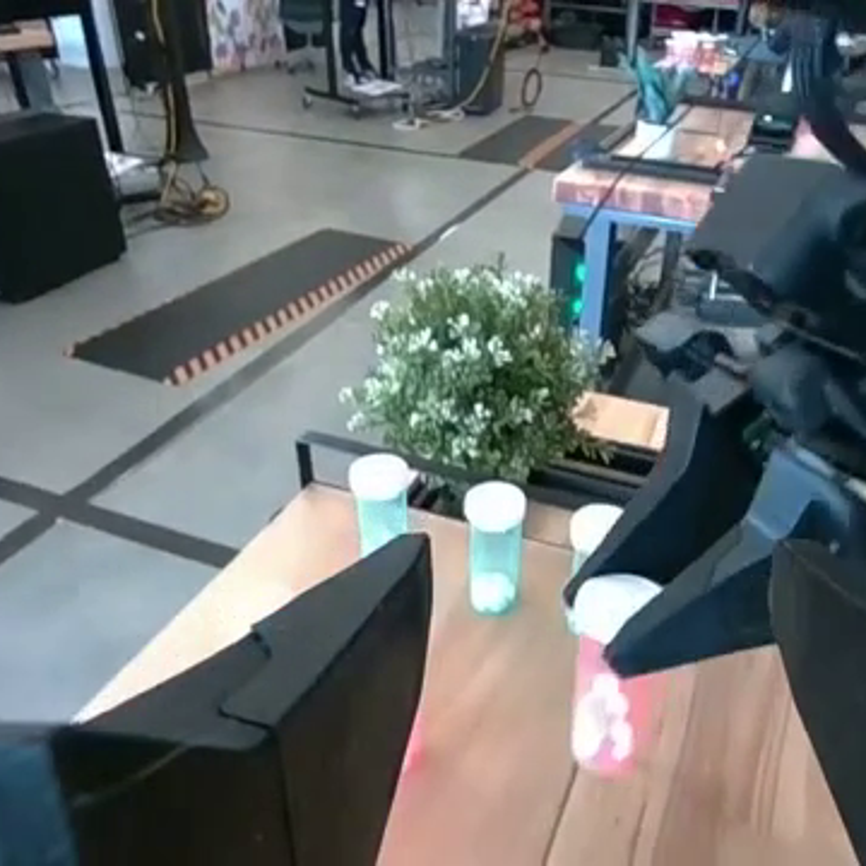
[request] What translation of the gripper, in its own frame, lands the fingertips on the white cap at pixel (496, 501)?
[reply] 33mm left / 90mm down / 222mm forward
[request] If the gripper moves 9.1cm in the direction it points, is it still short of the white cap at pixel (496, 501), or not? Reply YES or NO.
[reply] YES
